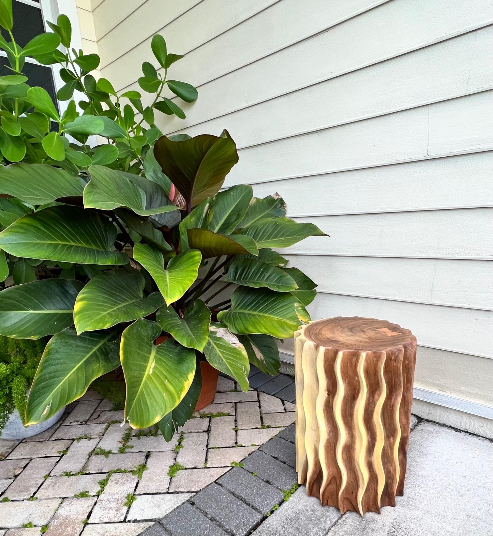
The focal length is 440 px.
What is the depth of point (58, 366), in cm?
120.4
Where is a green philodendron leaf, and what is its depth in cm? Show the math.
Position in the image: (153, 373)
Opposite edges: (150, 321), (154, 423)
Size in pixels = √((154 − 150)² + (423 − 321)²) = 102 px
True size ≈ 27.4 cm
Depth = focal length × true size ÷ size in pixels = 440 × 27.4 ÷ 102 = 118.2 cm
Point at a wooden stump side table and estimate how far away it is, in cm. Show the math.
Position in the image: (354, 411)
Opposite edges: (352, 509), (354, 318)
Size in pixels = √((354 − 352)² + (509 − 318)²) = 191 px
True size ≈ 48.4 cm
Depth = focal length × true size ÷ size in pixels = 440 × 48.4 ÷ 191 = 111.5 cm
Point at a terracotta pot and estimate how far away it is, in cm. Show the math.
Position in the image: (207, 385)
Opposite edges: (203, 409), (210, 365)
Size in pixels = √((210 − 203)² + (409 − 365)²) = 45 px
True size ≈ 16.7 cm
Depth = focal length × true size ÷ size in pixels = 440 × 16.7 ÷ 45 = 163.3 cm
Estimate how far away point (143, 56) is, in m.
2.297
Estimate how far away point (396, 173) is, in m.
1.462
